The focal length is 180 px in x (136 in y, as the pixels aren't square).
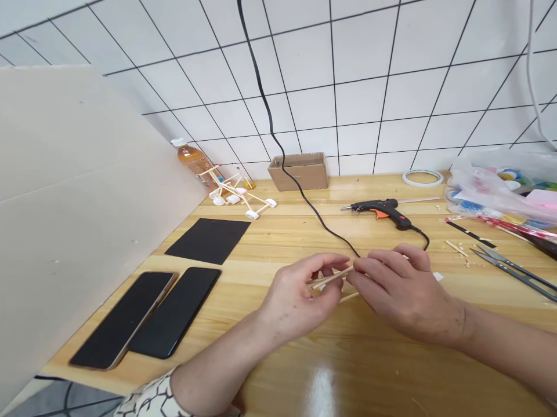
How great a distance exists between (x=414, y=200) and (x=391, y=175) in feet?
0.45

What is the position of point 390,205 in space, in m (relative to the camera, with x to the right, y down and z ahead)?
(0.243, -0.008, 0.360)

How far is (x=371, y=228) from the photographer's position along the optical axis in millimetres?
353

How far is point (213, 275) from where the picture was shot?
362 millimetres

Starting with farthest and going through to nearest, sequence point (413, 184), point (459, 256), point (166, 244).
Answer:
point (166, 244) > point (413, 184) > point (459, 256)

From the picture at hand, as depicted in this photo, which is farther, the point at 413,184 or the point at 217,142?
the point at 217,142

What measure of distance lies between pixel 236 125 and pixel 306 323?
20.88 inches

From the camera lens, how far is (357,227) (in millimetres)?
362

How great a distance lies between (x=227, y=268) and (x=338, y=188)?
365 mm

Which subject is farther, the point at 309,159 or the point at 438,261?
the point at 309,159

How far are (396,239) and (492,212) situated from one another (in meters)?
0.19

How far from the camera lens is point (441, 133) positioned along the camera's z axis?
36.0 cm

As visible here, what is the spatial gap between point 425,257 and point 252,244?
32.4cm

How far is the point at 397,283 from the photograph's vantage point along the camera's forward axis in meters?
0.15

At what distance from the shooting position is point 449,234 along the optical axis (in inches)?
11.49

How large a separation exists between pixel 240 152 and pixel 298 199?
243mm

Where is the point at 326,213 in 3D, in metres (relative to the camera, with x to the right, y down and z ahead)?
(0.113, 0.016, 0.412)

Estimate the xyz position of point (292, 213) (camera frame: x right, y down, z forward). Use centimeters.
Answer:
(3.6, 1.7, 45.2)

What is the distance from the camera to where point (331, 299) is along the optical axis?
0.17m

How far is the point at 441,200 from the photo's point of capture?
0.35 meters

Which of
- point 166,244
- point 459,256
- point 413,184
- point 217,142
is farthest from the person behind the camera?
point 217,142

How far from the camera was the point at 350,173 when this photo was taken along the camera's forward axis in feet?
1.70

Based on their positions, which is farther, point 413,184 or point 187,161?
point 187,161
